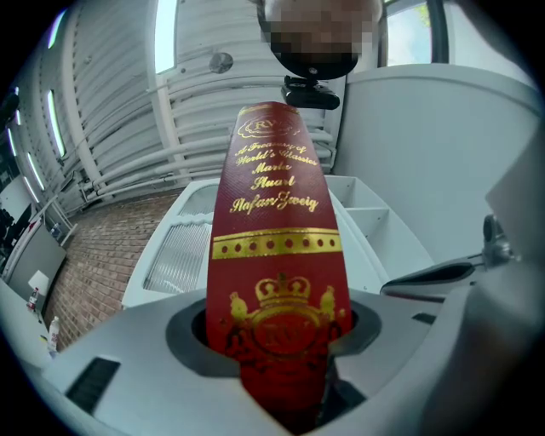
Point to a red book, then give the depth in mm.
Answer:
[275,220], 59 mm

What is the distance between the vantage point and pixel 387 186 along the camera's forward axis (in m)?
0.749

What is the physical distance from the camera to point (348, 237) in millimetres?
390

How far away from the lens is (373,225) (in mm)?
525

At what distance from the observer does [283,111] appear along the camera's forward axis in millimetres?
95

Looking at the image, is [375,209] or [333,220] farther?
[375,209]

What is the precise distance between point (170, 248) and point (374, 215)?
78.0 centimetres

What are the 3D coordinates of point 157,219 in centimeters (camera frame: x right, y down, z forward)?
(-102.9, 0.6, 91.0)

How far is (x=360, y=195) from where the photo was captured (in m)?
0.652

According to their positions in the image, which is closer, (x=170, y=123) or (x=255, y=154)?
(x=255, y=154)

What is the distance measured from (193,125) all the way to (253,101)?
75.0 cm

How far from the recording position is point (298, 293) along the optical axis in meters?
0.050

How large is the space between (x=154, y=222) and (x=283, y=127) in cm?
130.7

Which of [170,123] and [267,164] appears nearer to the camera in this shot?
[267,164]

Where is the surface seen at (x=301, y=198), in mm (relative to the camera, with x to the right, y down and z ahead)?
(14, -10, 64)

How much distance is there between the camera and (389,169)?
27.85 inches

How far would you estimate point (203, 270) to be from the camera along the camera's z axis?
278 millimetres

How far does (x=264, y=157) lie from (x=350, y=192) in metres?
0.830
